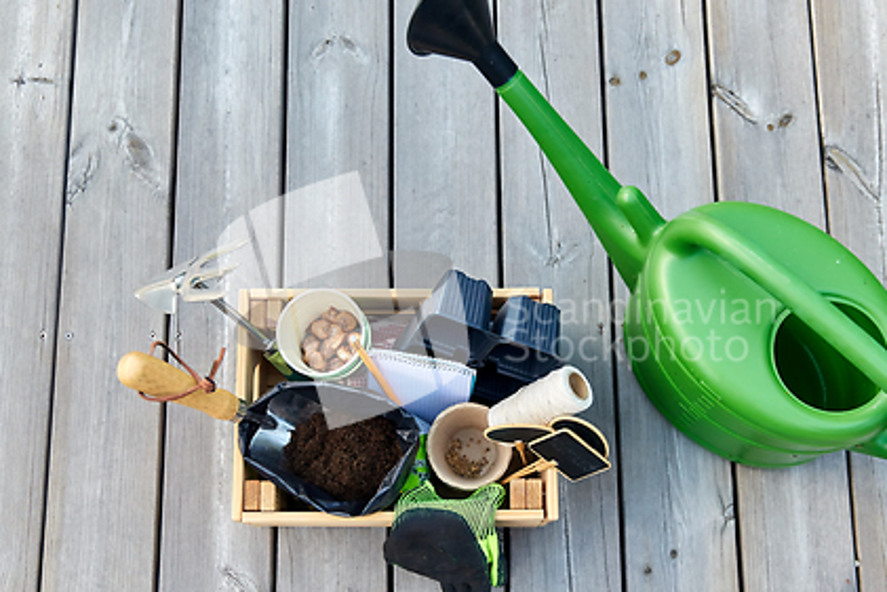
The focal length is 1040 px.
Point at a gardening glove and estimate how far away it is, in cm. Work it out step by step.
Position in the image: (449, 542)
Opposite edges: (399, 502), (502, 582)
Apparent span = sqrt((502 - 399)^2 + (582 - 502)^2) = 130 px
True span ≈ 14.0 cm
Distance = focal length * true span / apparent span = 1040 * 14.0 / 130 = 112.0 cm
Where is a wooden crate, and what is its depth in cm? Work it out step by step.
Position in the image: (266, 378)
Opposite edges: (237, 390), (557, 475)
Apparent span = sqrt((557 - 237)^2 + (475 - 390)^2) = 331 px
True span ≈ 37.5 cm
Distance = focal length * true span / apparent span = 1040 * 37.5 / 331 = 117.8 cm
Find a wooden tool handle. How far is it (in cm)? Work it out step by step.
Position in the image: (173, 384)
Opposite edges: (119, 363), (237, 411)
Apparent span = sqrt((237 - 119)^2 + (411 - 363)^2) = 127 px
True span ≈ 11.7 cm
Distance = focal length * true span / apparent span = 1040 * 11.7 / 127 = 95.8 cm
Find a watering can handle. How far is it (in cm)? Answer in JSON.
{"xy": [843, 340], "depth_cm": 96.3}
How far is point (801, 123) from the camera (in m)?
1.495
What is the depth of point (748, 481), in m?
1.380
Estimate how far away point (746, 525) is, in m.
1.371
